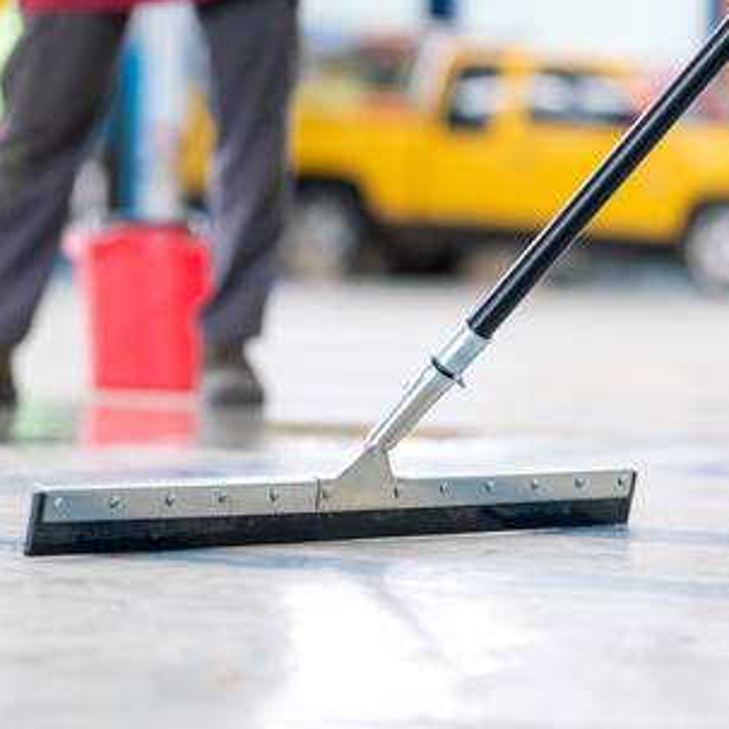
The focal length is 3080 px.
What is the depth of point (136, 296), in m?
5.773
